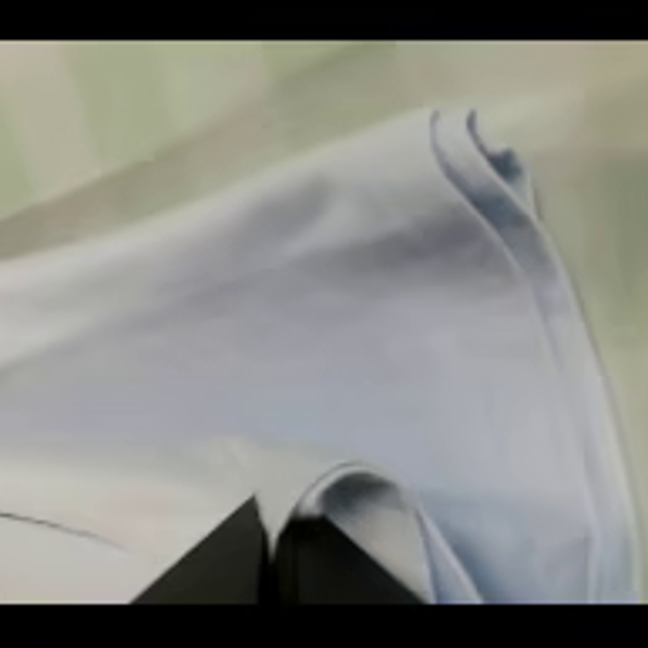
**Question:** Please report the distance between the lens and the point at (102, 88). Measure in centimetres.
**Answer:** 25.2 centimetres

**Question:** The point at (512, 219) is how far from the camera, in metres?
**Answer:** 0.188 metres

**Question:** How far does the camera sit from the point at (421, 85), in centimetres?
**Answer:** 19.1 centimetres

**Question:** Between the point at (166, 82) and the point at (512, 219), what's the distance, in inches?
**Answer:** 4.6 inches

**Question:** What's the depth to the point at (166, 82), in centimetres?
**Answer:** 23.6 centimetres

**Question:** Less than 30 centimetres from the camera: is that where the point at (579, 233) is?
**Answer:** Yes

